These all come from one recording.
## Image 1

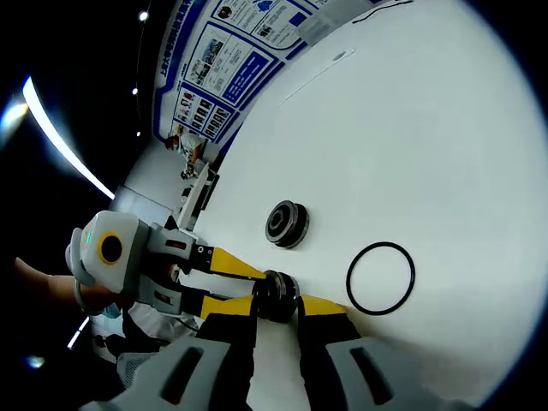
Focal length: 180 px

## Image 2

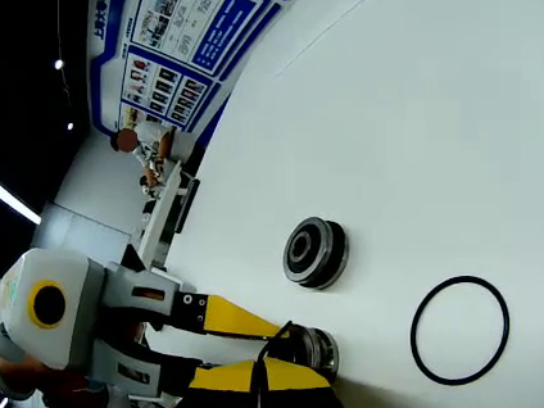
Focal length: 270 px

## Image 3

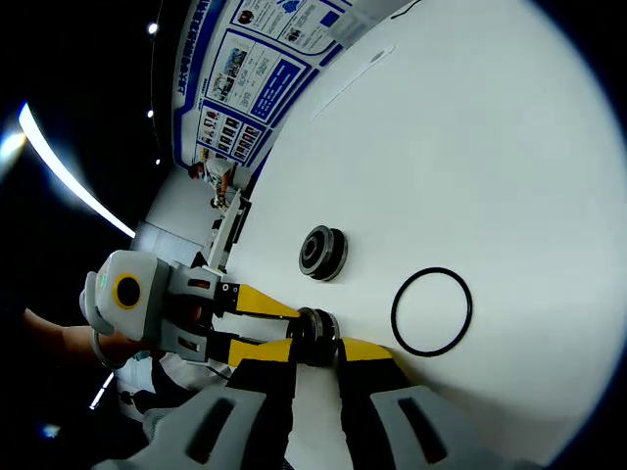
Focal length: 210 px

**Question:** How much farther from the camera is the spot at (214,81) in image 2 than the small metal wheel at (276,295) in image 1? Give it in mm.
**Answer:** 2571 mm

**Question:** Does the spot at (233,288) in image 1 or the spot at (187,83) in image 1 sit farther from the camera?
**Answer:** The spot at (187,83) in image 1

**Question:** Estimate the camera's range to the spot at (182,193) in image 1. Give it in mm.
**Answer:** 2954 mm

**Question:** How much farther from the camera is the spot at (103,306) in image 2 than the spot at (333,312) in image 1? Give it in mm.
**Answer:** 59 mm

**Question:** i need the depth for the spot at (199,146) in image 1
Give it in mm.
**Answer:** 2101 mm

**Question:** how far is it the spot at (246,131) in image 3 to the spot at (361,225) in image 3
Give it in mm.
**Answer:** 3166 mm

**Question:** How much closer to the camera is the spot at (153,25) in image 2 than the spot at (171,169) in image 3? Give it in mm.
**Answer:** 1626 mm

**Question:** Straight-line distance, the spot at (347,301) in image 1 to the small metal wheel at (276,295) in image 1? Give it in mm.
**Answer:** 51 mm

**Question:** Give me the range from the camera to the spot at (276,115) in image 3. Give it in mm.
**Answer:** 2300 mm

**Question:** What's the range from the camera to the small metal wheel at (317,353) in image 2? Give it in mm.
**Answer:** 115 mm

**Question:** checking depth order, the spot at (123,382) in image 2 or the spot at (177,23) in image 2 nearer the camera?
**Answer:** The spot at (123,382) in image 2

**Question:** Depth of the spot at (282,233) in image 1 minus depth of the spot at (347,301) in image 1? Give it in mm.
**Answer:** 54 mm

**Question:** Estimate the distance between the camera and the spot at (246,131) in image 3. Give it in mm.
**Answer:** 2642 mm

